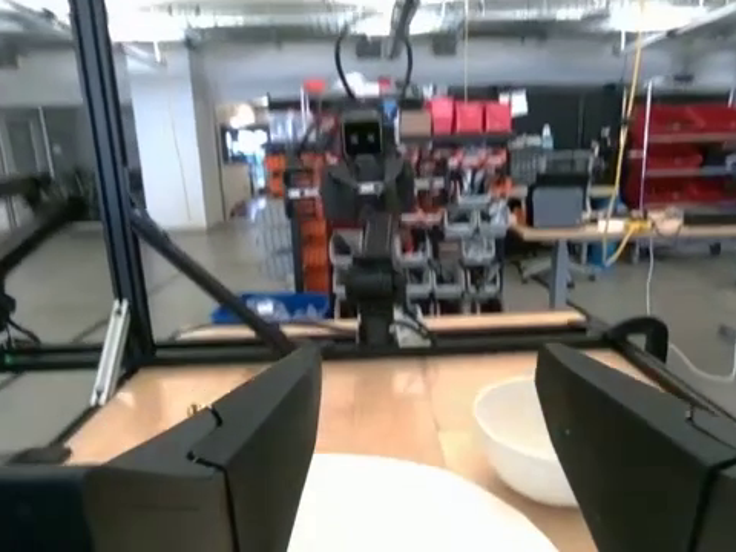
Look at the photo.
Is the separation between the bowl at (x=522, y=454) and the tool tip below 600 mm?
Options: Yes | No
Yes
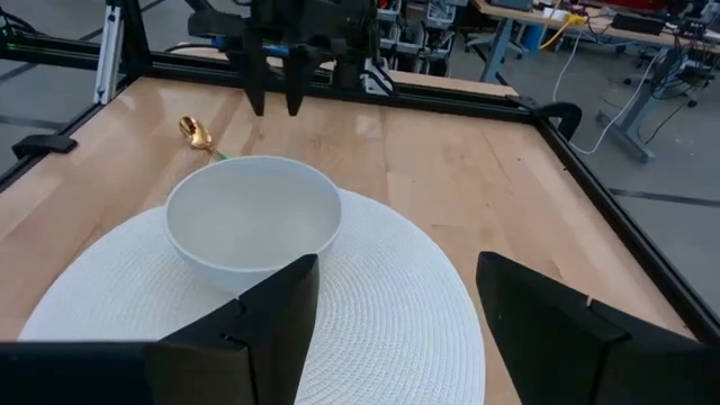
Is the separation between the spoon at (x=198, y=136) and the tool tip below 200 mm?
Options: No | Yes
No
